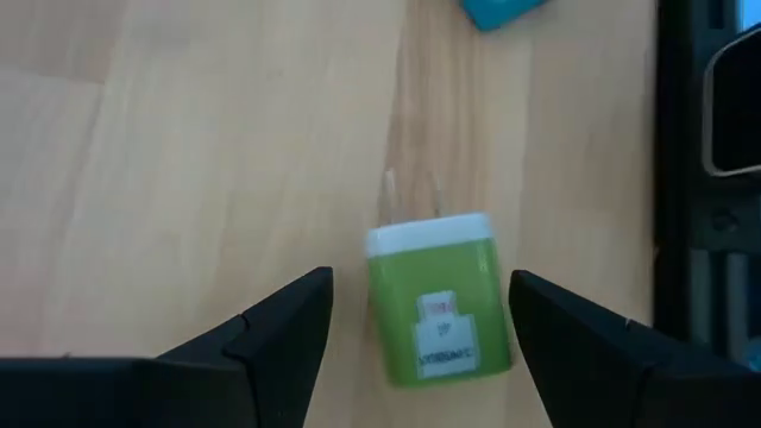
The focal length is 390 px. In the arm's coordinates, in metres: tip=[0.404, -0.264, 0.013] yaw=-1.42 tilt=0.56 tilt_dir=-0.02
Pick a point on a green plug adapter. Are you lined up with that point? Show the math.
Green plug adapter: pixel (434, 265)
Going straight down, the gripper lands at: (419, 285)
Gap right in the image ≈ 0.001 m
Gap up in the image ≈ 0.004 m
Image right, in the arm's axes = (cos(yaw), sin(yaw)) = (cos(-1.42), sin(-1.42)) = (0.150, -0.989)
Image up, in the arm's axes = (-sin(yaw), cos(yaw)) = (0.989, 0.150)
Move = gap right · image right + gap up · image up = 0.001 · (0.150, -0.989) + 0.004 · (0.989, 0.150) = (0.004, 0.000) m
New position = tip + move = (0.404, -0.264) + (0.004, 0.000) = (0.408, -0.264) m
Distance to move = √(0.004² + 0.000²) = 0.004 m
Lined up (within 0.02 m)? 0.004 < 0.02, so yes
